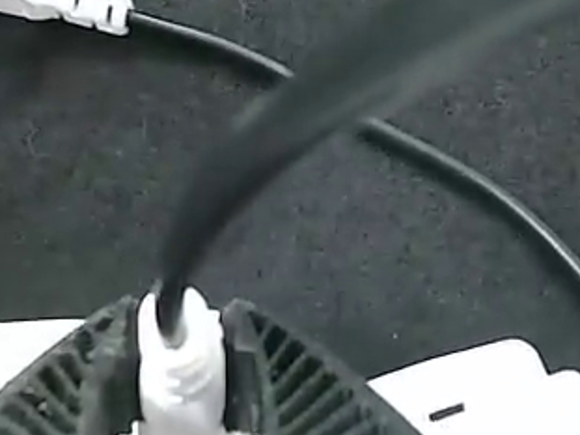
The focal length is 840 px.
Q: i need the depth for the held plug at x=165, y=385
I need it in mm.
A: 119 mm from the camera.
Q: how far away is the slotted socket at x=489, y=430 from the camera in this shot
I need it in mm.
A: Roughly 139 mm from the viewpoint.
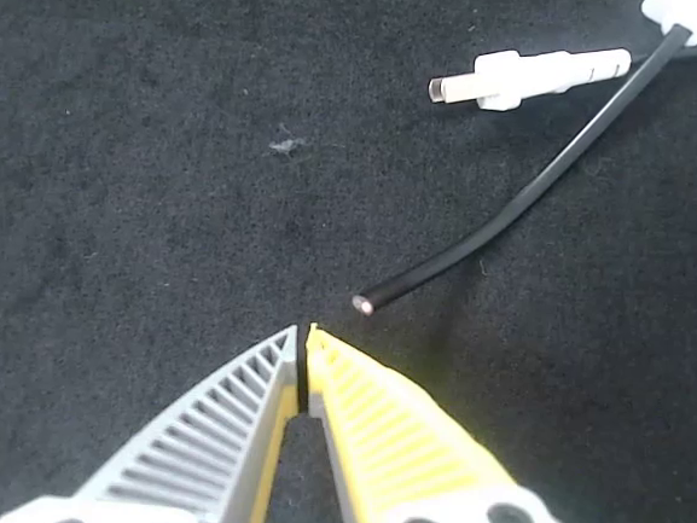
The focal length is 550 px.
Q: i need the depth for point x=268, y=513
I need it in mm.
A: 140 mm from the camera.
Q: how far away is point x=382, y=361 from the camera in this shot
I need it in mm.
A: Roughly 147 mm from the viewpoint.
